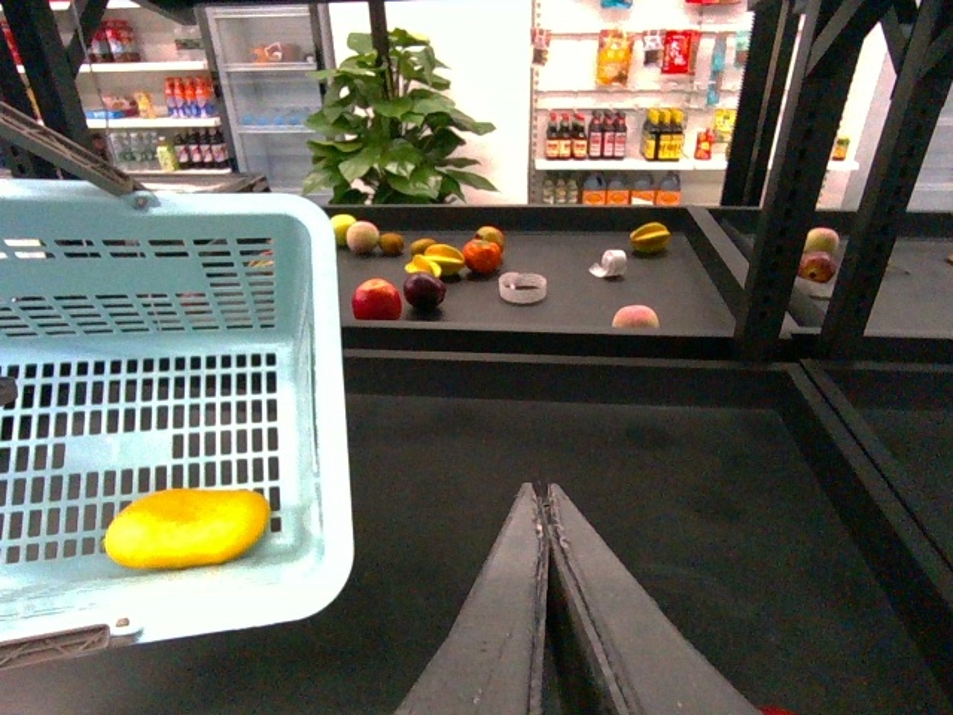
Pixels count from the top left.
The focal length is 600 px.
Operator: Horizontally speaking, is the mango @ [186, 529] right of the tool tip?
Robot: No.
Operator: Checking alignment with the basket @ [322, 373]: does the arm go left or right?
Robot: Left.
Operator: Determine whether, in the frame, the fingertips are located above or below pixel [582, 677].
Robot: Above.
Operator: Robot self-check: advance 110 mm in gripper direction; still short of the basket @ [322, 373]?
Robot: Yes.
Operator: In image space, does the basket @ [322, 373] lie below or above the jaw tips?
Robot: Above.
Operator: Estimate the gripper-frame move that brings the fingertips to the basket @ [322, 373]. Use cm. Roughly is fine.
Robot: 11 cm to the left, then 13 cm down, then 25 cm forward.
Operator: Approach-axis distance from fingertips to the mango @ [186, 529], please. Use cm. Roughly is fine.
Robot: 25 cm.
